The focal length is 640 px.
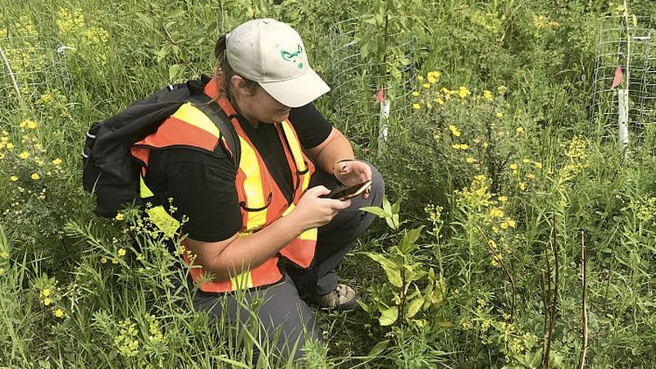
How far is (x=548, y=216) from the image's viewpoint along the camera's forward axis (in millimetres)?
2977

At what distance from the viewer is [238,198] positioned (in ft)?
7.66

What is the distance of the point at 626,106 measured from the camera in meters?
3.50

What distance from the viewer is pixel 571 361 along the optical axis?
2.31m

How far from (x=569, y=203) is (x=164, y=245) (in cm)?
186

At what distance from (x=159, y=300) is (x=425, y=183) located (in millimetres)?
1430

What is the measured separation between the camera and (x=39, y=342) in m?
2.66

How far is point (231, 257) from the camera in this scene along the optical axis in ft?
7.63

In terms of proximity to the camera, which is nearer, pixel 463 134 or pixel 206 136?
pixel 206 136

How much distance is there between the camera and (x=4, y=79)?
158 inches

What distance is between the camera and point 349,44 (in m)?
3.79

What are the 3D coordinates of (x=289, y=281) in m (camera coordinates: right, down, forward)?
(-0.16, 0.40, 2.68)

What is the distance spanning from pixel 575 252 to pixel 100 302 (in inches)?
79.9

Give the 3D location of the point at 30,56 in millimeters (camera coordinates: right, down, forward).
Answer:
(-1944, -834, 4211)

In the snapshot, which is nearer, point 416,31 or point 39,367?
point 39,367

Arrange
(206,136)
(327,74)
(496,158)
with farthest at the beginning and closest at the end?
(327,74), (496,158), (206,136)

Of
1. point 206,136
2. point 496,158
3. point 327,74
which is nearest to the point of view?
point 206,136

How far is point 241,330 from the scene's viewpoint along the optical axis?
7.70 feet

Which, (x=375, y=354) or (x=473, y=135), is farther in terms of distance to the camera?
(x=473, y=135)

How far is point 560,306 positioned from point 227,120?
1.40 meters

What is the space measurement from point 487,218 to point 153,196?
130 centimetres

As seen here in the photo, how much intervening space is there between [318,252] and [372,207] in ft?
2.58

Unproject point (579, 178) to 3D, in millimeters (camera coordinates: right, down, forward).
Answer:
(1235, -30, 3164)
